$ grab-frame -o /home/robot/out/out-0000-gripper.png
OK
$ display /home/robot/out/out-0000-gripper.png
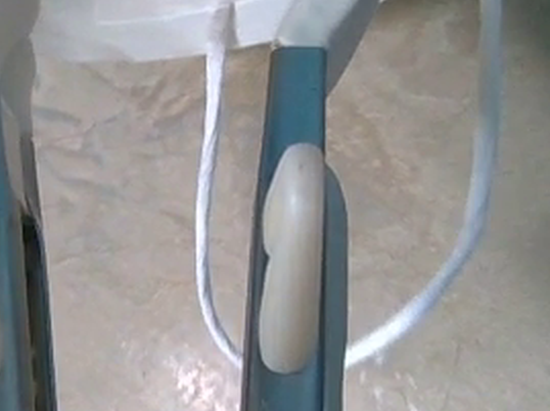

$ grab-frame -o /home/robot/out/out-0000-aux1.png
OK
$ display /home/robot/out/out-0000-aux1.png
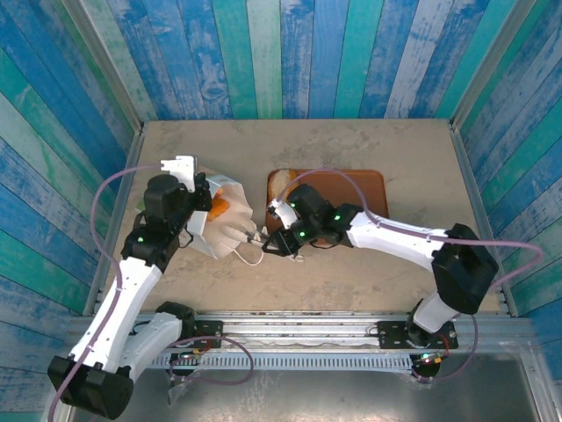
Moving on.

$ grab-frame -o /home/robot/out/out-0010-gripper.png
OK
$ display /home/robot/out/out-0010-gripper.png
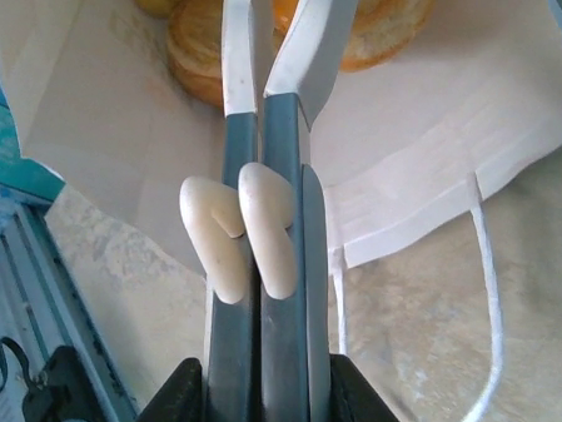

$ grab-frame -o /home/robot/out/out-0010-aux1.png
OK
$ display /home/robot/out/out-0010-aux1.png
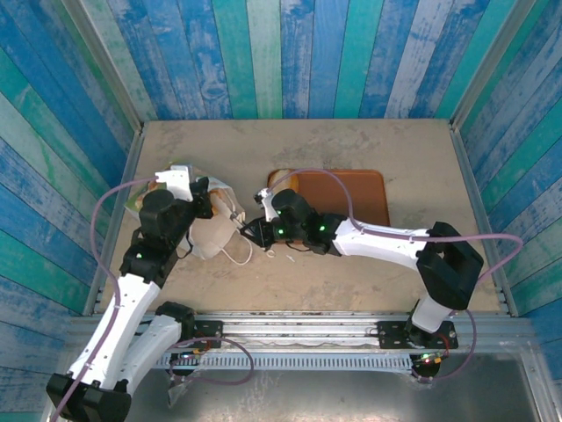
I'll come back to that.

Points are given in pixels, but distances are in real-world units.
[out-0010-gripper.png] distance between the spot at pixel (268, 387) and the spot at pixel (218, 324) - 14mm
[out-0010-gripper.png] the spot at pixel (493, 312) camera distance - 220mm
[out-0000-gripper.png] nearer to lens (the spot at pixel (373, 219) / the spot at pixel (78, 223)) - The spot at pixel (373, 219)
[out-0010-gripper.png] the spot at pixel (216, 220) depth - 90mm
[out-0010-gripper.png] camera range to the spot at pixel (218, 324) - 87mm
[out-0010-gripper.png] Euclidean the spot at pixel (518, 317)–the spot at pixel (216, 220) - 174mm
